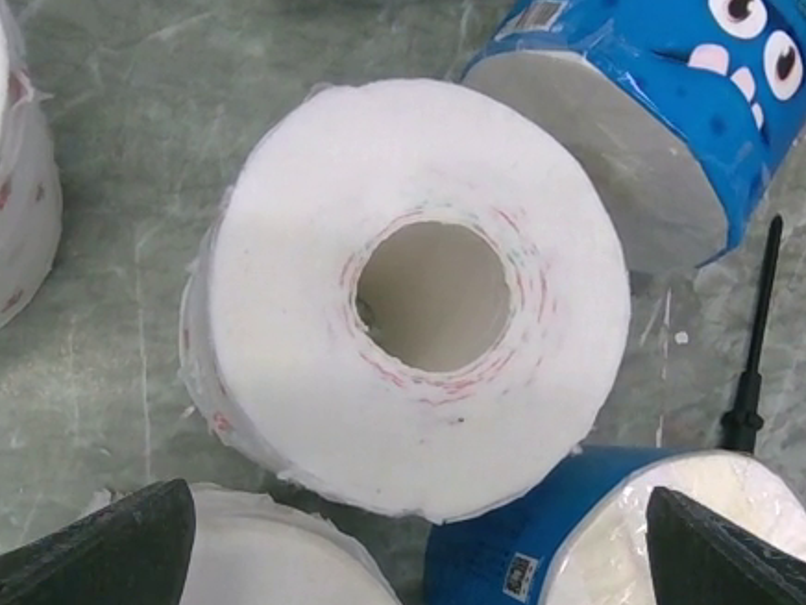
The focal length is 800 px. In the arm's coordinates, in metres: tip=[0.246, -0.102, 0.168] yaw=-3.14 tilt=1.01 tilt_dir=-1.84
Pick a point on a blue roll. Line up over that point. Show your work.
Blue roll: at (666, 60)
Where the gripper would land: (352, 493)
Error right in the image ≈ 0.095 m
Error up in the image ≈ 0.128 m
Image right, in the arm's axes = (cos(yaw), sin(yaw)) = (cos(-3.14), sin(-3.14)) = (-1.000, -0.002)
Image up, in the arm's axes = (-sin(yaw), cos(yaw)) = (0.002, -1.000)
Move = error right × image right + error up × image up = 0.095 × (-1.000, -0.002) + 0.128 × (0.002, -1.000) = (-0.095, -0.128) m
Target = tip + move = (0.246, -0.102) + (-0.095, -0.128) = (0.151, -0.230) m
Distance to move = √((-0.095)² + (-0.128)²) = 0.159 m
Lined up before the move (within 0.02 m)? 0.159 ≥ 0.02, so no
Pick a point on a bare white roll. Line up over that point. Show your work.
Bare white roll: at (403, 321)
Where the gripper would land: (352, 493)
Error right in the image ≈ 0.025 m
Error up in the image ≈ 0.048 m
Image right, in the arm's axes = (cos(yaw), sin(yaw)) = (cos(-3.14), sin(-3.14)) = (-1.000, -0.002)
Image up, in the arm's axes = (-sin(yaw), cos(yaw)) = (0.002, -1.000)
Move = error right × image right + error up × image up = 0.025 × (-1.000, -0.002) + 0.048 × (0.002, -1.000) = (-0.025, -0.048) m
Target = tip + move = (0.246, -0.102) + (-0.025, -0.048) = (0.221, -0.150) m
Distance to move = √((-0.025)² + (-0.048)²) = 0.054 m
Lined up before the move (within 0.02 m)? 0.054 ≥ 0.02, so no
